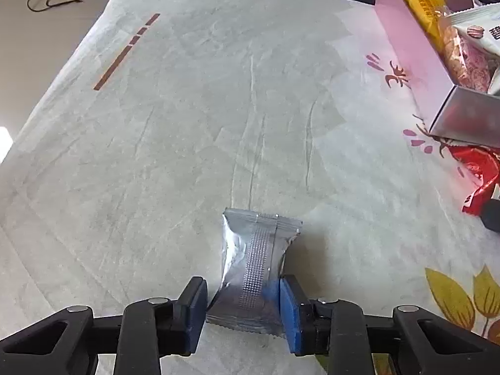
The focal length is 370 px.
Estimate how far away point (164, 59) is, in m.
0.258
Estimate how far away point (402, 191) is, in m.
0.209
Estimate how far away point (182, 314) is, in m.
0.104
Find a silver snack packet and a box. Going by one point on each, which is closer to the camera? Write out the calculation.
Silver snack packet: pixel (259, 254), depth ≈ 14.9 cm
Box: pixel (494, 125), depth ≈ 21.9 cm
Compare the depths: 14.9 < 21.9
Answer: silver snack packet
